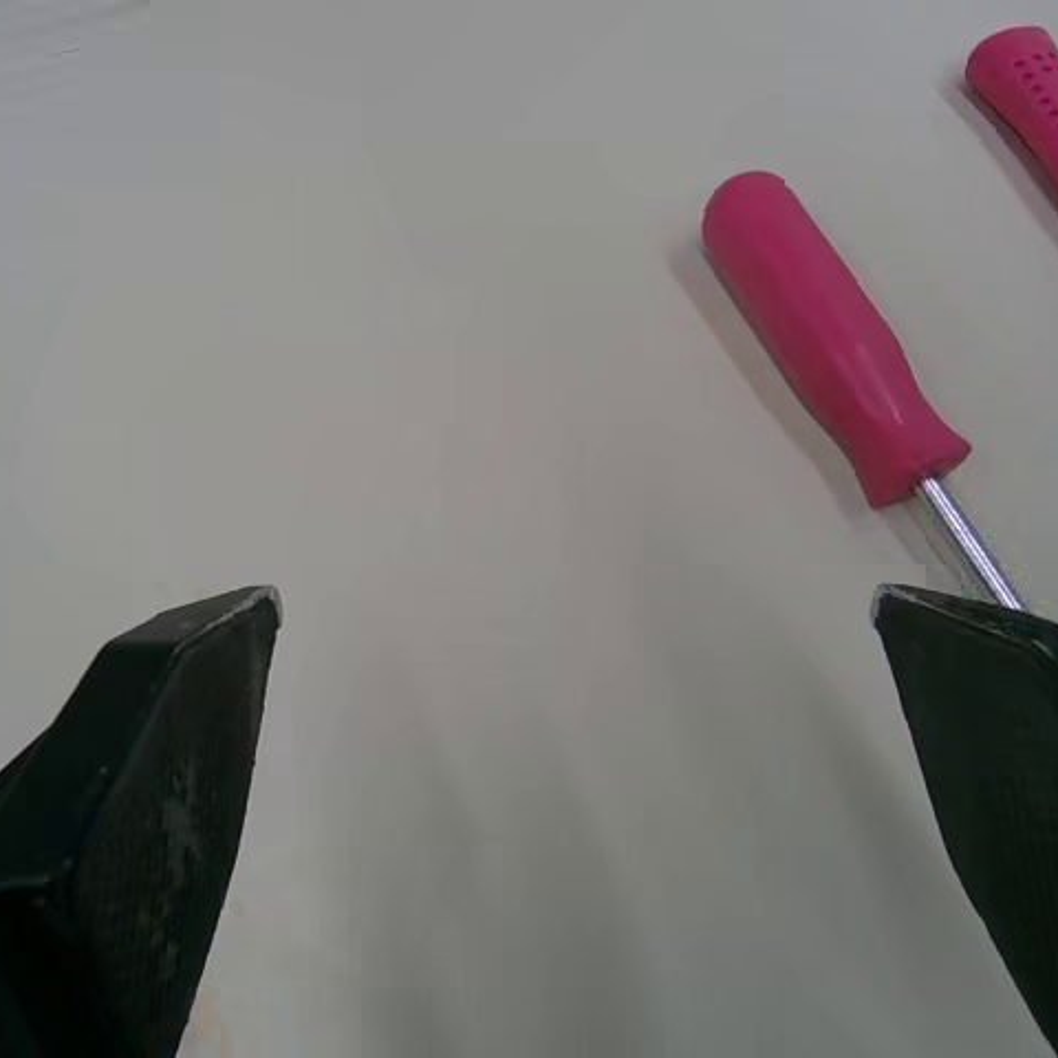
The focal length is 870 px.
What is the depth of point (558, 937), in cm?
14.7
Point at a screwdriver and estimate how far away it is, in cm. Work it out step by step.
Pixel: (814, 318)
Opposite edges: (825, 429), (910, 371)
Size in pixels = √((910 - 825)² + (429 - 371)²) = 103 px
Actual size ≈ 2.1 cm
Distance from the camera = focal length × actual size / size in pixels = 870 × 2.1 / 103 = 17.7 cm
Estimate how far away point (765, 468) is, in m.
0.193
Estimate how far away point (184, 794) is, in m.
0.071
